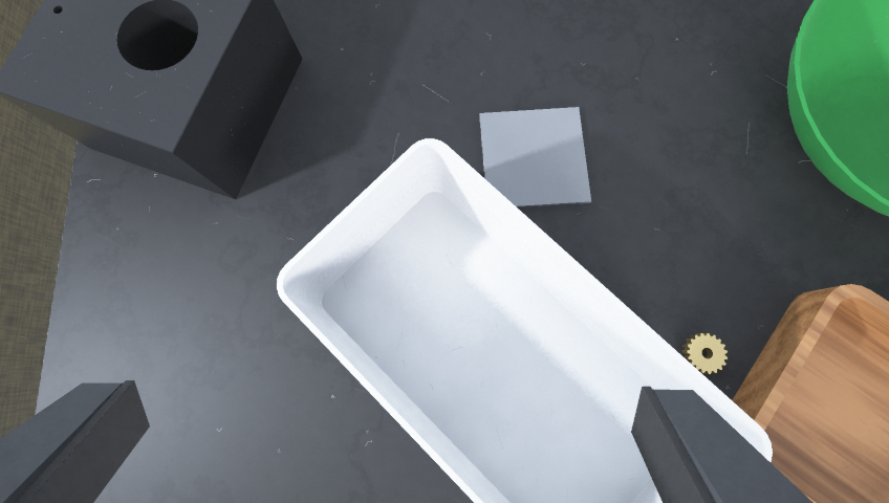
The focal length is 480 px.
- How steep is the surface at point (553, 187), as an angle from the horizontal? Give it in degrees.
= 0
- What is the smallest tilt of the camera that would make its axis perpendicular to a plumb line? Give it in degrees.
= 77
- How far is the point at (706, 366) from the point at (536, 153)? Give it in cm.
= 17.4
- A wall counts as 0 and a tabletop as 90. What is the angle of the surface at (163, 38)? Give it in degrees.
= 0
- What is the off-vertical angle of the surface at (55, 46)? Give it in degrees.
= 90
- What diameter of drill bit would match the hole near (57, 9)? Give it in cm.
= 0.5
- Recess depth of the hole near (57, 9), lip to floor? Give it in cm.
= 0.4
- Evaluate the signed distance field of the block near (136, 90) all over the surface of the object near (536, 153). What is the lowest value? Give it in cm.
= 13.8
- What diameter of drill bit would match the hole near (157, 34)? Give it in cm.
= 4.6
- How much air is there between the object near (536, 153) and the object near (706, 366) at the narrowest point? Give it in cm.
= 10.7
